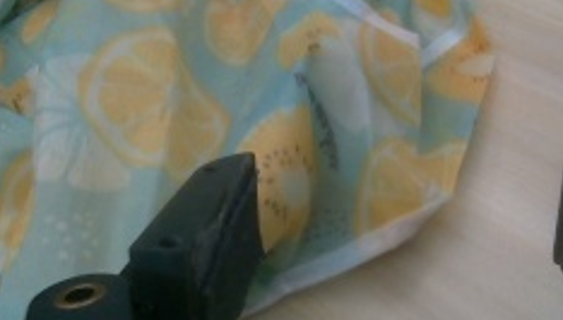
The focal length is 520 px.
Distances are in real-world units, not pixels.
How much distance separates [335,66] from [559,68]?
0.097 metres

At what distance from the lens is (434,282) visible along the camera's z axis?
0.559 feet

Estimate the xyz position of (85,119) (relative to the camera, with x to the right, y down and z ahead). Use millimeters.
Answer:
(-51, -11, 148)

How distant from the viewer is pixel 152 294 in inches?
2.75

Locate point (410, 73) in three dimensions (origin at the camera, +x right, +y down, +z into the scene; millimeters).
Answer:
(45, -30, 179)

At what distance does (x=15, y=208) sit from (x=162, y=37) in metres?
0.065

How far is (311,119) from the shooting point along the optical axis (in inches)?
6.21

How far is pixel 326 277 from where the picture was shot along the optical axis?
0.550 feet

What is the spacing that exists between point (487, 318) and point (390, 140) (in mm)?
65

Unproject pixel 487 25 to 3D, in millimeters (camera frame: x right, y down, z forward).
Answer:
(88, -58, 212)

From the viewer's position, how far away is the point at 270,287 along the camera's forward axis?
0.574 feet

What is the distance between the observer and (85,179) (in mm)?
143

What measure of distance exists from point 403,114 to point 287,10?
5.3cm

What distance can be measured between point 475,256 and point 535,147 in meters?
0.047

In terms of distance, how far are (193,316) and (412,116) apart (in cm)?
12.6

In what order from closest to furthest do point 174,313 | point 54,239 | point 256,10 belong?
1. point 174,313
2. point 54,239
3. point 256,10

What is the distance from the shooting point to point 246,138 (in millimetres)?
149

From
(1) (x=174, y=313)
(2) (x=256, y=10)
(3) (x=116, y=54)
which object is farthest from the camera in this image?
(2) (x=256, y=10)

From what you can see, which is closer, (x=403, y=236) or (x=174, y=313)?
(x=174, y=313)

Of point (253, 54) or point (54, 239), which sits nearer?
point (54, 239)

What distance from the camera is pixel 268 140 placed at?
0.145 m

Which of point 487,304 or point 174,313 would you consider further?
point 487,304

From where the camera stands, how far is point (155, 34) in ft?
0.541
